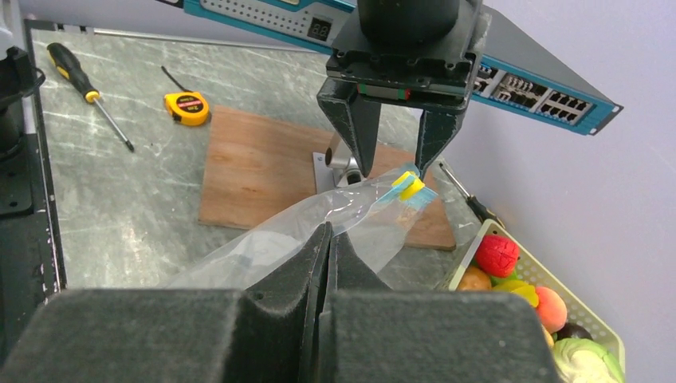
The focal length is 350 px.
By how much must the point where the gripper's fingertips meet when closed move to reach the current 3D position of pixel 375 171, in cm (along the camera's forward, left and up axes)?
(50.3, -6.5, 5.4)

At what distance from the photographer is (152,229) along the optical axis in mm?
424

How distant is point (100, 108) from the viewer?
48.2 cm

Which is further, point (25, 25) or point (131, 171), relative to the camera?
point (25, 25)

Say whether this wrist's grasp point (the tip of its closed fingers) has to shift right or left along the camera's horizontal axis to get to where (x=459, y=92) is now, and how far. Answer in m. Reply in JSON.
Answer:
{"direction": "right", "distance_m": 0.066}

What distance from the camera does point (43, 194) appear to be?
0.392 meters

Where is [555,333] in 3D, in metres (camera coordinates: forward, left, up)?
(0.564, -0.347, -0.235)

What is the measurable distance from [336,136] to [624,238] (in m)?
0.498

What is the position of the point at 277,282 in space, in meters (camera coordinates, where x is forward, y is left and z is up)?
(0.085, 0.016, -0.023)

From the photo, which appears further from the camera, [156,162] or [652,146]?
[652,146]

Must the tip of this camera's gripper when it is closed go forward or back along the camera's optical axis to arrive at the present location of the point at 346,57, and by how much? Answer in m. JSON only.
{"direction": "forward", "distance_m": 0.048}

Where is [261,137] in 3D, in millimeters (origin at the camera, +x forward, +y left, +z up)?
(574, 138, 87)

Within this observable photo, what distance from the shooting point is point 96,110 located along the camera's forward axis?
1.586 ft

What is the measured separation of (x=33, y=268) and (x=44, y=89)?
0.264 meters

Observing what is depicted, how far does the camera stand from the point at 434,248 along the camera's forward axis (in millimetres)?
613

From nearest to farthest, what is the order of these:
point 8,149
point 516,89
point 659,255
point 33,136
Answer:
1. point 516,89
2. point 8,149
3. point 33,136
4. point 659,255

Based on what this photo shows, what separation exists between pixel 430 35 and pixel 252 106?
49.4 cm

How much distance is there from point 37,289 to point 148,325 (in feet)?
1.417

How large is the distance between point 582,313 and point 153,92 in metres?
0.791

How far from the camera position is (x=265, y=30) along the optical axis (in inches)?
10.48

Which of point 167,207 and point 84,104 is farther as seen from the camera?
point 84,104

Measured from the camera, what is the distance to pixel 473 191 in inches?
29.99

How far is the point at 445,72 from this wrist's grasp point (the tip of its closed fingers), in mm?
104

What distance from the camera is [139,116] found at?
1.674ft

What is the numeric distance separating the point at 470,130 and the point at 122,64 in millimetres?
665

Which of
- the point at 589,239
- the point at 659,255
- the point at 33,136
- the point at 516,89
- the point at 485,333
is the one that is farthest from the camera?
the point at 589,239

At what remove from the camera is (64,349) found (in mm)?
30
